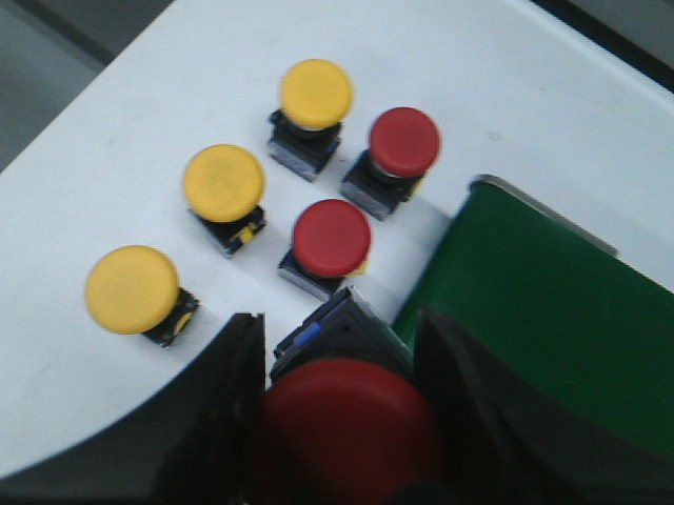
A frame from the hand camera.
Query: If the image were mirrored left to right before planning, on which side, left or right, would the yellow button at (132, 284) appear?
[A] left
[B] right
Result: [B] right
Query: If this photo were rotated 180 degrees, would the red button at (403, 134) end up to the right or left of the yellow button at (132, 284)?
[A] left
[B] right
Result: [A] left
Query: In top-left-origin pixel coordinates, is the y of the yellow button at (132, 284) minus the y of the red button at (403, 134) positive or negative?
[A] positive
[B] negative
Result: [A] positive
